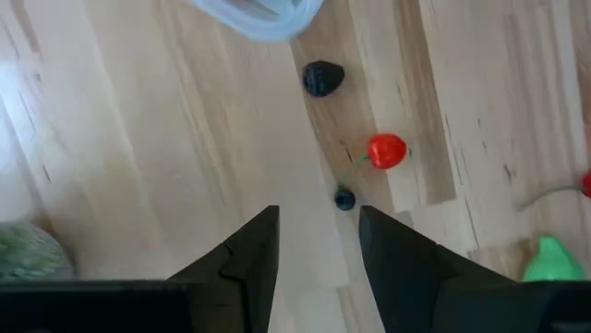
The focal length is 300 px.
How much farther forward along the approach axis is the small dark berry at pixel (344, 200) than the fingertips in m? Answer in a sentence.
Answer: Only counting the approach direction, the small dark berry at pixel (344, 200) is forward of the fingertip plane by 0.092 m.
The red berry at pixel (386, 151) on the left side of the tool? Return a boolean.
Answer: false
How big is the sideways gap from the hand to the small dark berry at pixel (344, 200), and which way in m? Answer in a sentence.
Answer: Centering the tool tip on the small dark berry at pixel (344, 200) calls for a sideways translation of 0.022 m right.
Looking at the wrist camera feed, what's the up/down separation between the larger dark berry at pixel (323, 78) and the gripper's pointing line in m? Answer in a sentence.
Answer: On the wrist cam picture, the larger dark berry at pixel (323, 78) is away from where the fingers aim, vertically, by 0.045 m up.
What distance is the red berry at pixel (386, 151) from the camera at in m? Answer in a sentence.
Answer: Looking through the camera, the red berry at pixel (386, 151) is about 0.192 m away.
